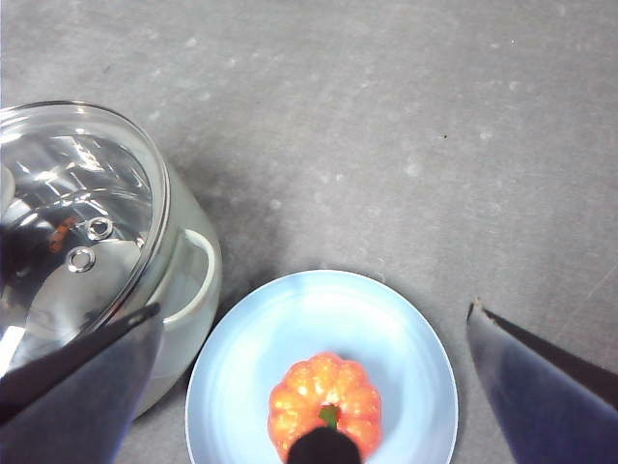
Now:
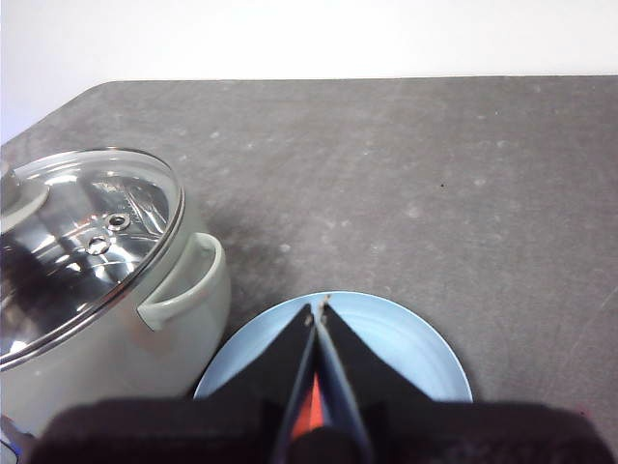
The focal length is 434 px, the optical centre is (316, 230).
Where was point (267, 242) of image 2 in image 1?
[257, 195]
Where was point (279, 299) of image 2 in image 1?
[271, 268]
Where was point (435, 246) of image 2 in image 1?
[433, 214]
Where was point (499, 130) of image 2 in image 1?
[514, 65]
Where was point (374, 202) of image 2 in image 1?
[371, 153]
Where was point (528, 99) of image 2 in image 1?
[550, 24]
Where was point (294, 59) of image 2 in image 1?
out of view
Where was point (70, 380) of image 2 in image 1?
hidden
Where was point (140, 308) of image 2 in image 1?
hidden
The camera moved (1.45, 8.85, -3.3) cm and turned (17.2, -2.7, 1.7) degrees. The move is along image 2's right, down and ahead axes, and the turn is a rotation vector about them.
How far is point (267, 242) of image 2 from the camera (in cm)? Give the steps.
In image 1: (257, 195)
Lens distortion: small
Corrected for the turn = (257, 195) rotated by (-17.2, 2.7, -1.7) degrees = (278, 328)
Parallax in y = 328 - 242 = 86 px
Pixels from centre = 328 - 230 = 98 px
Depth = (focal length * move down - pixels from centre * move ahead) / parallax = (434 * 8.85 - 98 * (-3.3)) / 86 = (3840.9 - (-323.4)) / 86 = 4164.3 / 86 = 48.4 cm
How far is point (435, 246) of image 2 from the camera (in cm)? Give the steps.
In image 1: (433, 214)
Lens distortion: small
Corrected for the turn = (433, 214) rotated by (-17.2, 2.7, -1.7) degrees = (461, 344)
Parallax in y = 344 - 246 = 98 px
Pixels from centre = 344 - 230 = 114 px
Depth = (focal length * move down - pixels from centre * move ahead) / parallax = (434 * 8.85 - 114 * (-3.3)) / 98 = (3840.9 - (-376.2)) / 98 = 4217.1 / 98 = 43.0 cm
